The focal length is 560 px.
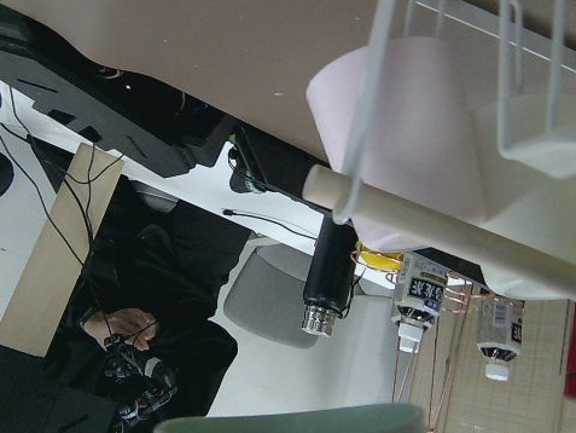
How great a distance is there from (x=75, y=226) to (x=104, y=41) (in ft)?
2.074

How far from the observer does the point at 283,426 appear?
0.578ft

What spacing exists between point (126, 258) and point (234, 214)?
0.381 m

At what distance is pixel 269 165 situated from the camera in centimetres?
56.6

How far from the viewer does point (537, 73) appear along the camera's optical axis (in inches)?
14.58

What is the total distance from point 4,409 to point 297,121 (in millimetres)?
765

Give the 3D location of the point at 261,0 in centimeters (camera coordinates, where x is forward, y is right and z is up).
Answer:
(37.6, -1.8, 14.7)

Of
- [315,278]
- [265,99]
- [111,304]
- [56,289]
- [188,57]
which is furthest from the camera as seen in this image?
[111,304]

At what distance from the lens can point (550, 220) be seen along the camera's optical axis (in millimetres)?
253

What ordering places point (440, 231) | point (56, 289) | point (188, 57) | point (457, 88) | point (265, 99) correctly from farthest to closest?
point (56, 289), point (265, 99), point (188, 57), point (457, 88), point (440, 231)

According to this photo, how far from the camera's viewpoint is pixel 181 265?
55.61 inches

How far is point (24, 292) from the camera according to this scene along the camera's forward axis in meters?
0.982

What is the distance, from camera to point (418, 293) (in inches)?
29.31

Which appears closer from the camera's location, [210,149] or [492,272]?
[492,272]

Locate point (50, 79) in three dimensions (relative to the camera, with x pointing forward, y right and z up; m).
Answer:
(0.521, -0.228, 0.132)

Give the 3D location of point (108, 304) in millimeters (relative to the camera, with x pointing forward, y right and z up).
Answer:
(1407, -456, -222)

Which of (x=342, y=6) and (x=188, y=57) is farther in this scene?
(x=188, y=57)

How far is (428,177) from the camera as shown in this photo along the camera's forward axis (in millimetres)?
239

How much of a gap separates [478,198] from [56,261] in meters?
0.917

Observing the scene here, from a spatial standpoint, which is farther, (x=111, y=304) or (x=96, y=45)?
(x=111, y=304)

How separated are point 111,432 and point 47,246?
0.365 meters

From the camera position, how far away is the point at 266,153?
0.567 metres

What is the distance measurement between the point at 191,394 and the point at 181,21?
3.835 feet
